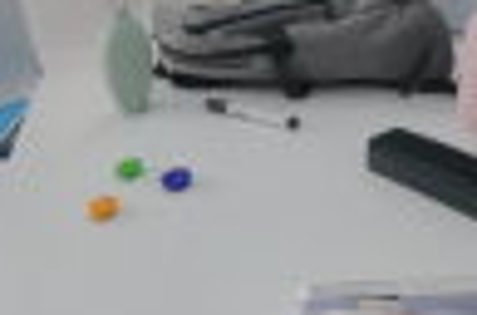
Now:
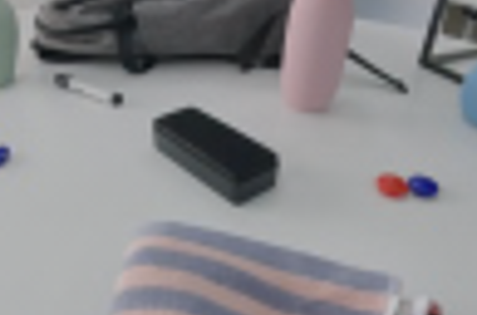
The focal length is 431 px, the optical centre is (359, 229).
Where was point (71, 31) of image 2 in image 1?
[213, 56]
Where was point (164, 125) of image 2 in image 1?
[383, 145]
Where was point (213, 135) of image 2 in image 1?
[440, 154]
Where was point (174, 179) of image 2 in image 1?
[405, 199]
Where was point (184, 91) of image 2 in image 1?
[358, 115]
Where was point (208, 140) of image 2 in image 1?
[438, 159]
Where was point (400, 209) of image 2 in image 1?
out of view
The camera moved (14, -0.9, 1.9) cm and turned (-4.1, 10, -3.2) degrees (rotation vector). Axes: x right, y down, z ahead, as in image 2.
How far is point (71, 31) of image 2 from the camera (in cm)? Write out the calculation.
In image 1: (213, 56)
Lens distortion: too large to triangulate
Depth ≈ 47.4 cm
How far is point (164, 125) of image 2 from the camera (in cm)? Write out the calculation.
In image 1: (383, 145)
Lens distortion: too large to triangulate
Depth ≈ 36.2 cm
